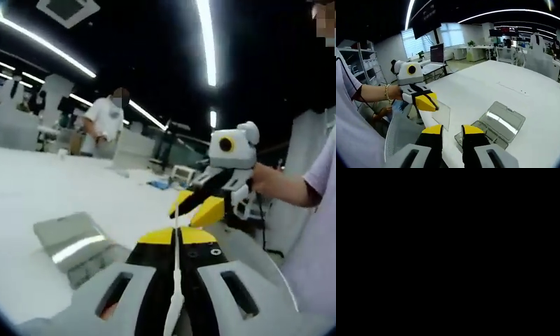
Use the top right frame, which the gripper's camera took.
real distance the white table at (506,82) to the surface at (389,82): 4.86 metres
the surface at (500,106) or the white table at (506,82) nearer camera: the surface at (500,106)
distance from camera to the surface at (481,125): 0.27 metres
greater camera distance (the surface at (389,82), the surface at (449,42)): the surface at (449,42)
how much farther the surface at (446,33) is than the surface at (491,119): 4.09 metres
the surface at (415,60) distance from viewpoint: 2.49 metres
the surface at (415,60) / the surface at (500,106) distance: 2.66 metres
